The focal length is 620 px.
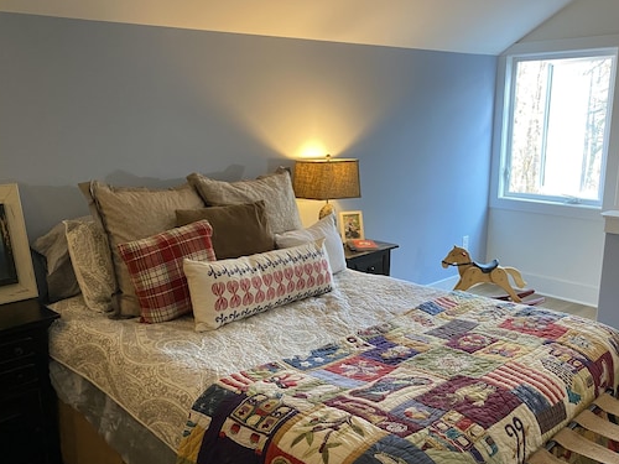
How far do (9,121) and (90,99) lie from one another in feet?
1.20

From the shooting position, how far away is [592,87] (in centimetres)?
460

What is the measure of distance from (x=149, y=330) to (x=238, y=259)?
17.3 inches

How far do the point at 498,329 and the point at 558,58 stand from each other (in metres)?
3.16

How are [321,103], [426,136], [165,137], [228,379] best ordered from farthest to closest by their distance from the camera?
1. [426,136]
2. [321,103]
3. [165,137]
4. [228,379]

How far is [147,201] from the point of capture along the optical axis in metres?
2.58

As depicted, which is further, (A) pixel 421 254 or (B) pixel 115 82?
(A) pixel 421 254

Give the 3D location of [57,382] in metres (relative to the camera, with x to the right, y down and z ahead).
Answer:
(-0.95, 0.57, 2.34)

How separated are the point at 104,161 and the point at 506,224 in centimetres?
343

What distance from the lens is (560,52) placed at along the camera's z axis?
4.61 metres

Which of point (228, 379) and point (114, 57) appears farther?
point (114, 57)

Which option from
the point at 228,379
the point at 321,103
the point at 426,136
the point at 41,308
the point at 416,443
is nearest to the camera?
the point at 416,443

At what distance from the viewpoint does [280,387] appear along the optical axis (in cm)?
176

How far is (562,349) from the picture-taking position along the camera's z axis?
2.07m

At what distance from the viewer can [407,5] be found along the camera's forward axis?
3.66 metres

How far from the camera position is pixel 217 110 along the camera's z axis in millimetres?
3223

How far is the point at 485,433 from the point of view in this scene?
5.26ft

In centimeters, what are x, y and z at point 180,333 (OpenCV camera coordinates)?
(-46, 36, 220)

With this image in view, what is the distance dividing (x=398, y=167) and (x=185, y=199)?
200cm

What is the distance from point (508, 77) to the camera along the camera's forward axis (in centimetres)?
496

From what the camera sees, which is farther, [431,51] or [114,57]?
[431,51]

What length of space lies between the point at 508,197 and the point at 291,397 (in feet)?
12.7

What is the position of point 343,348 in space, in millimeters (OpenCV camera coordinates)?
(115, 395, 2105)
